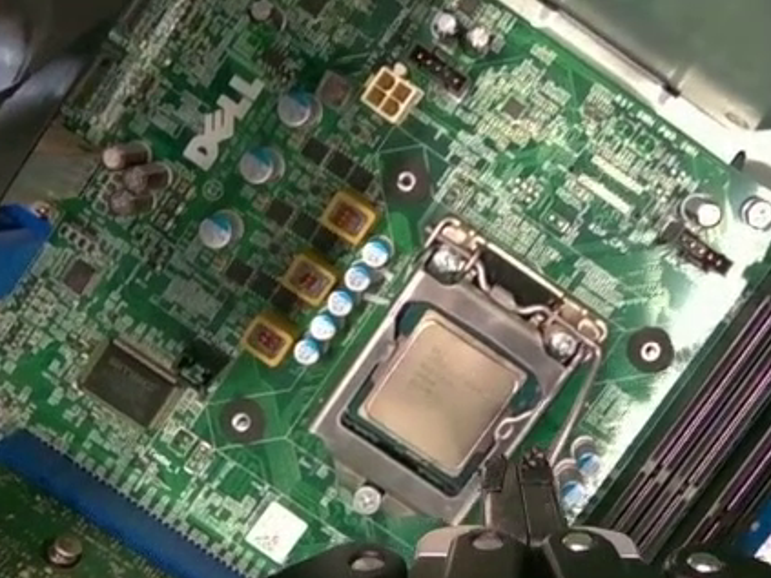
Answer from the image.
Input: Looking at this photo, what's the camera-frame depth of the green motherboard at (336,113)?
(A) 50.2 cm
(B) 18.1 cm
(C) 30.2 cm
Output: B
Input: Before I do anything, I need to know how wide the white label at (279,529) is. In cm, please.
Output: 1.2 cm
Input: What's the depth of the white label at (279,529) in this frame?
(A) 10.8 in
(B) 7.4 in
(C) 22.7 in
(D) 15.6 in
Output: B
